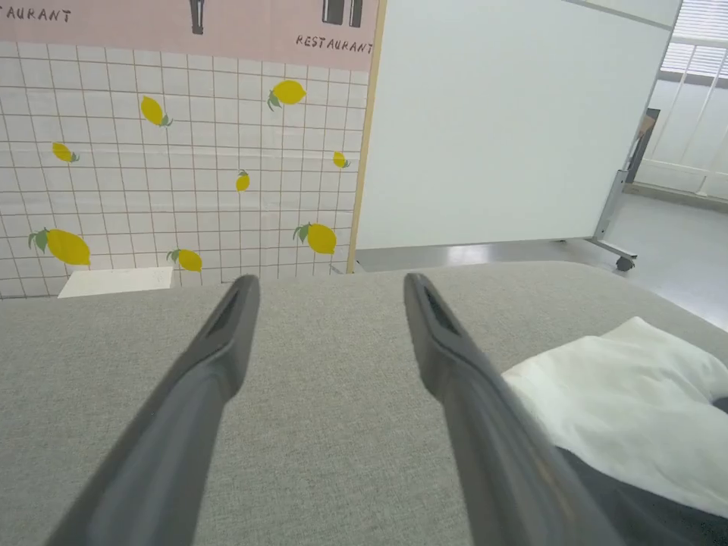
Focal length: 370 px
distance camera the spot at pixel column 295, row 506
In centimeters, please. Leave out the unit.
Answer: 21.9
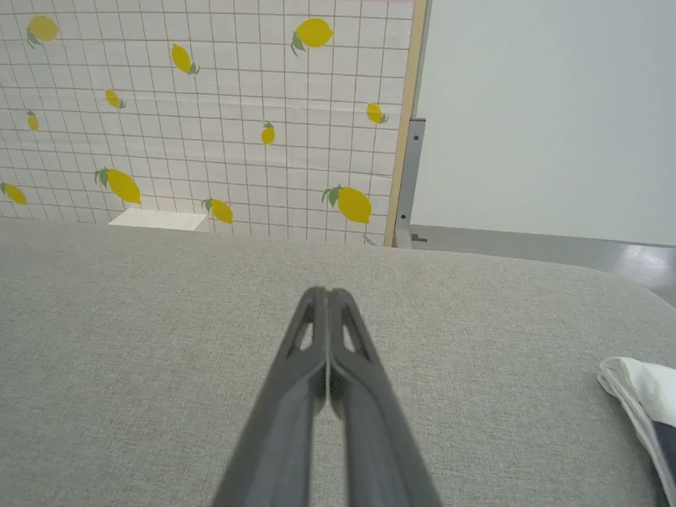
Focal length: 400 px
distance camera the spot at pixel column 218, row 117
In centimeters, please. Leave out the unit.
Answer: 89.0
